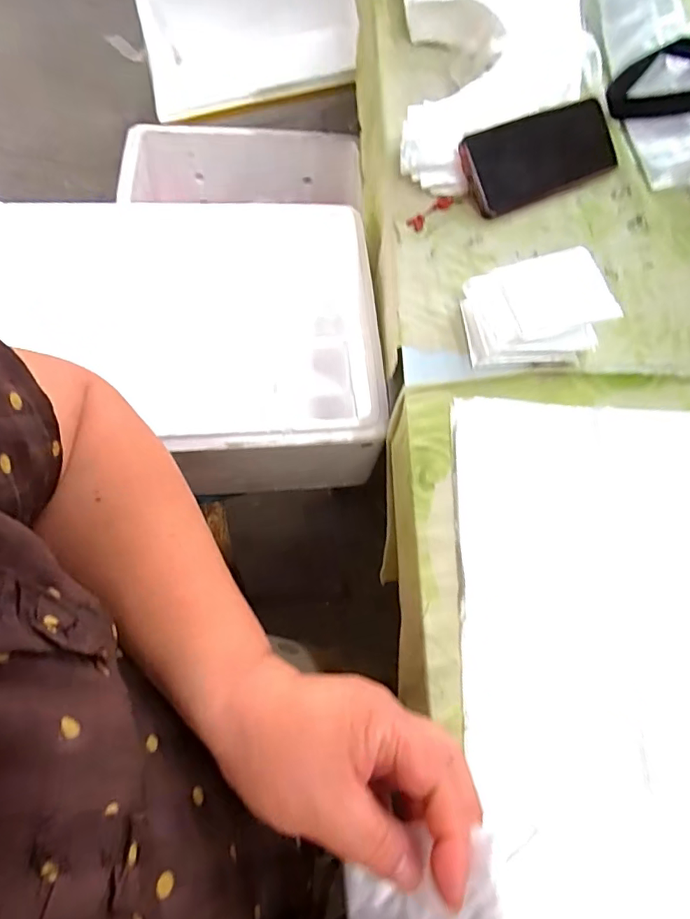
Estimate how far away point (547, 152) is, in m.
0.487
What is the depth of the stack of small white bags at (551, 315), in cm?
41.3
